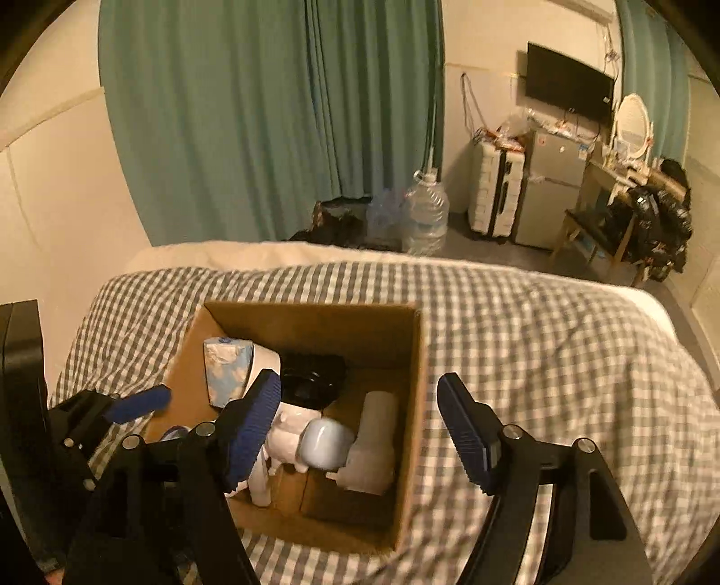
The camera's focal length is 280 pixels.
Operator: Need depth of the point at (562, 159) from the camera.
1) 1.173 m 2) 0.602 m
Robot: 1) 1.173 m
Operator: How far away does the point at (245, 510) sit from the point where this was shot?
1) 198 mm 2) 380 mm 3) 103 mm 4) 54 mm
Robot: 1) 198 mm
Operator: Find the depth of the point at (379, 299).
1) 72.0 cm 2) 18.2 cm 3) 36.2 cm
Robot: 3) 36.2 cm
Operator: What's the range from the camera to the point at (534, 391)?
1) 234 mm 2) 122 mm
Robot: 1) 234 mm
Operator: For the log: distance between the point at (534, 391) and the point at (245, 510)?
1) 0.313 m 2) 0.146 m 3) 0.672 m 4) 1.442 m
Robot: 1) 0.313 m
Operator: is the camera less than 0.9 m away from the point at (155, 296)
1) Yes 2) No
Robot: 1) Yes
